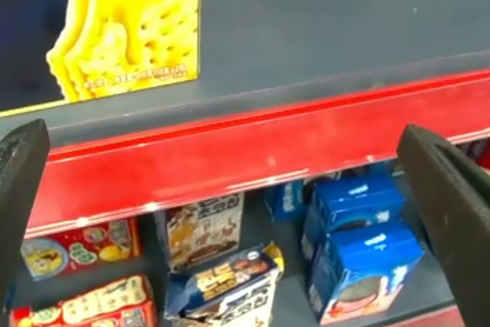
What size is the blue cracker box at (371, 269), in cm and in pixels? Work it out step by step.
True size ~ 12.3 cm
Edges: (310, 282), (418, 260)
Apparent size = sqrt((418 - 310)**2 + (282 - 260)**2) = 110 px
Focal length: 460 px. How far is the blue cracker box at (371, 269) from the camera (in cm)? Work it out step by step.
Depth = focal length * true size / apparent size = 460 * 12.3 / 110 = 51.4 cm
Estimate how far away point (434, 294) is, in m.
0.593
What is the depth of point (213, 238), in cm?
58.4
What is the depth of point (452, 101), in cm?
23.9
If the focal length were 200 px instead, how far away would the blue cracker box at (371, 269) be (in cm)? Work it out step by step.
Depth = focal length * true size / apparent size = 200 * 12.3 / 110 = 22.4 cm
